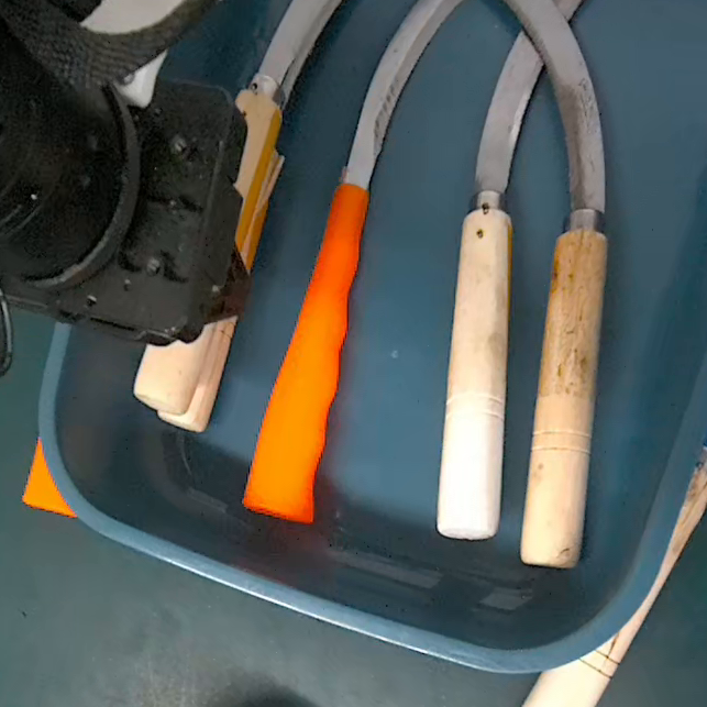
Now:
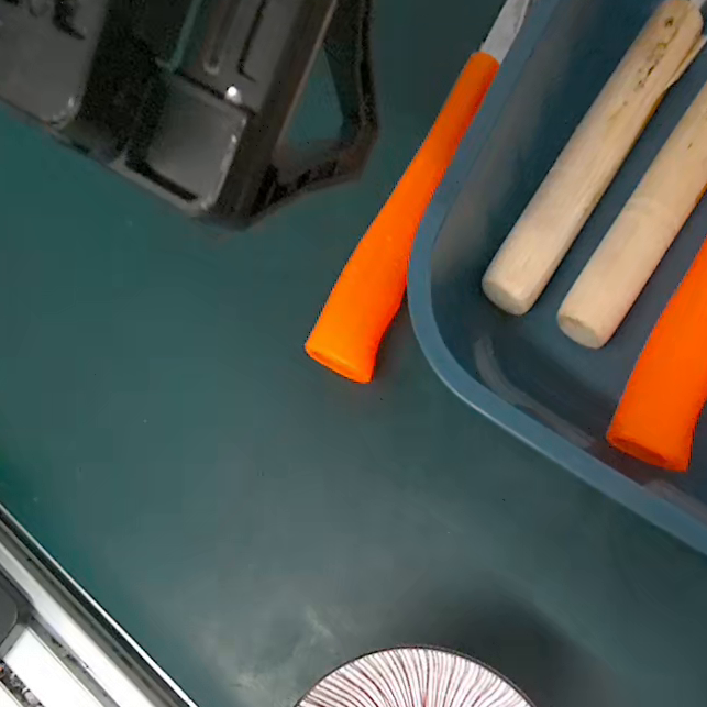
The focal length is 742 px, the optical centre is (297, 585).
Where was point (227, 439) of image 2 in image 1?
out of view
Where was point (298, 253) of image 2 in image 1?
[13, 418]
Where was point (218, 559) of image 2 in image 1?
[4, 698]
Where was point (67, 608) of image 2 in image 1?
out of view
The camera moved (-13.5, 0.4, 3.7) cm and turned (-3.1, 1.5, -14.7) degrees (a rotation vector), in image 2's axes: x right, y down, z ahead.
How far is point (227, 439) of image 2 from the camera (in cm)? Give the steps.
Match in image 1: out of view, so can't triangulate
Estimated depth ≈ 35.7 cm
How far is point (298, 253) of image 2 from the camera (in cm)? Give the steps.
Match in image 1: (13, 418)
Lens distortion: small, but non-square pixels can throw off triangulation
Estimated depth ≈ 35.3 cm
